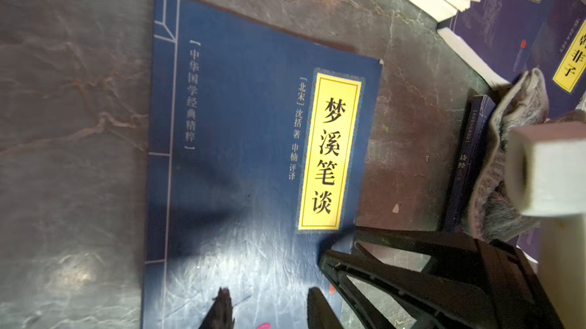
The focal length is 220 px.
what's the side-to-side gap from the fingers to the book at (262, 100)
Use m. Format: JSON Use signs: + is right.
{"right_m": -0.004}
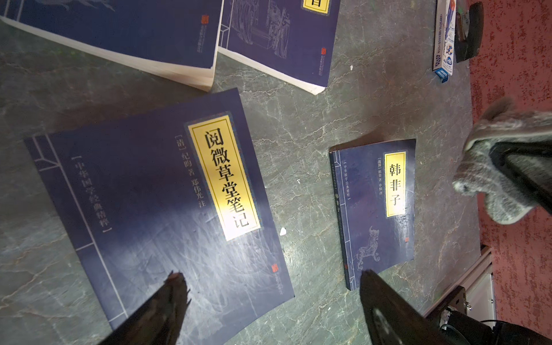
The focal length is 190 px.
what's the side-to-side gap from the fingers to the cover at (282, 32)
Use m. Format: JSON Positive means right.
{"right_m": 0.010}
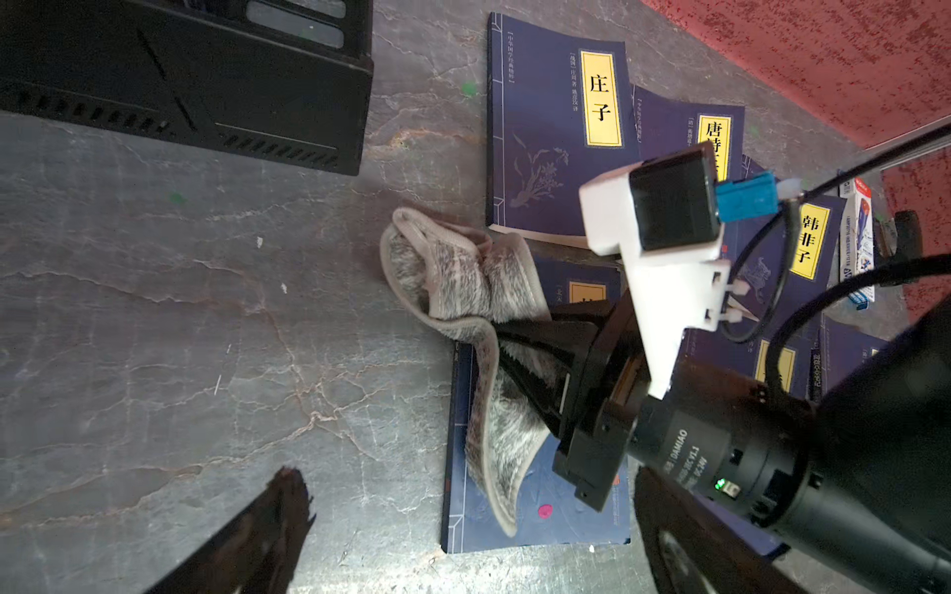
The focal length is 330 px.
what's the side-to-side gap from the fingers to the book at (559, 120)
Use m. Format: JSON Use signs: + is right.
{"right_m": 0.076}
